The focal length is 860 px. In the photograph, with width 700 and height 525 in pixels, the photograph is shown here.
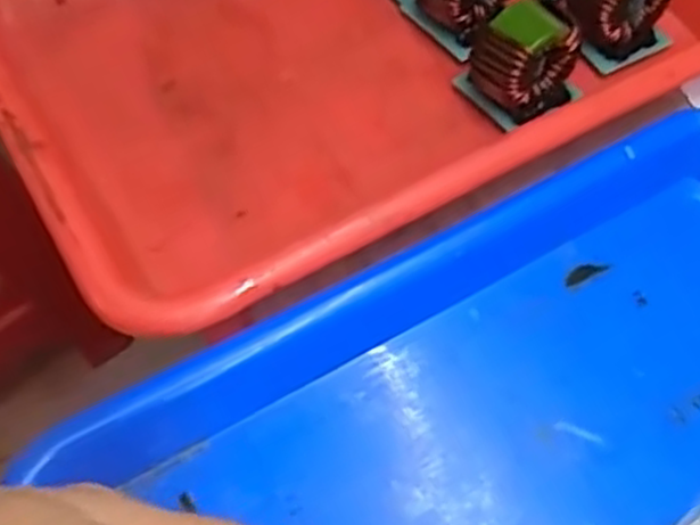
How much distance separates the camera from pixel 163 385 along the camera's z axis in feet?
1.02

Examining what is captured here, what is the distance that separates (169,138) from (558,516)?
9.31 inches

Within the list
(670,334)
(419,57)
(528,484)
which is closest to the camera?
(528,484)

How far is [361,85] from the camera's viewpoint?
0.42 meters

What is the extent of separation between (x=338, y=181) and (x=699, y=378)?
179 mm

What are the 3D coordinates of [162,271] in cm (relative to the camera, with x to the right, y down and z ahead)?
(-7.5, 0.4, 36.0)

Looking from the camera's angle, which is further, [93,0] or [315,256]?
[93,0]

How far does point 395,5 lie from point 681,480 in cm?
27.3

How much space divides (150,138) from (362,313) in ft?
0.45

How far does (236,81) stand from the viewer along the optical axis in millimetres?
417

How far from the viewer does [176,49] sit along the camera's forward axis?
42.9 cm

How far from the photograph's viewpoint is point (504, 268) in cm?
34.4

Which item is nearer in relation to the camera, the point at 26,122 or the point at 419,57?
the point at 26,122

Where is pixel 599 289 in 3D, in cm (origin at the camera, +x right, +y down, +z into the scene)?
(10.5, 1.1, 35.2)

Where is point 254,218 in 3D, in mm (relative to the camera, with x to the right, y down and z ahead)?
(-41, -19, 380)

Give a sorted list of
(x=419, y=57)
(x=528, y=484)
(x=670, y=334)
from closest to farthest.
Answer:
(x=528, y=484), (x=670, y=334), (x=419, y=57)

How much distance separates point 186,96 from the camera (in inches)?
16.44

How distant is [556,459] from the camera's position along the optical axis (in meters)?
0.32

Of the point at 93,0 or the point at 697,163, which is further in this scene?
the point at 93,0

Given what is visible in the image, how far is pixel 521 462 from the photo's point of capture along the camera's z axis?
31.5cm

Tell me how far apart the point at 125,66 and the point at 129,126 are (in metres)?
0.04

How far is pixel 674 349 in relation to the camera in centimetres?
33.9

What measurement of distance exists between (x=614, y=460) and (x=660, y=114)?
0.528 ft
